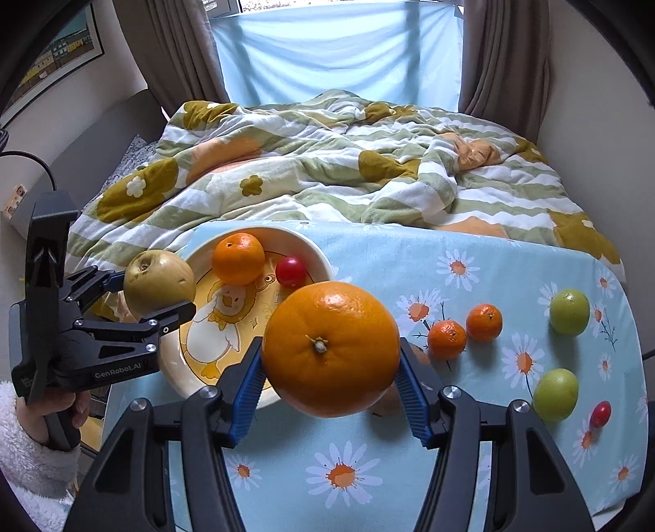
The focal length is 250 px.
(1) For this image, determine the depth of the plate near [315, 251]. Roughly is fine. Tell me briefly.
Solution: Its depth is about 25 cm.
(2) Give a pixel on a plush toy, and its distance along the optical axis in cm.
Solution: I can't see the plush toy here.
(3) Tell me the distance between the camera and the daisy tablecloth near [471, 253]. Roughly is fine. Tell me briefly.
Solution: Roughly 27 cm from the viewpoint.
(4) Please give distance of the rumpled bed quilt near [327, 164] from the point at [409, 217]. Roughly is fine. Tell me briefly.
Solution: About 30 cm.
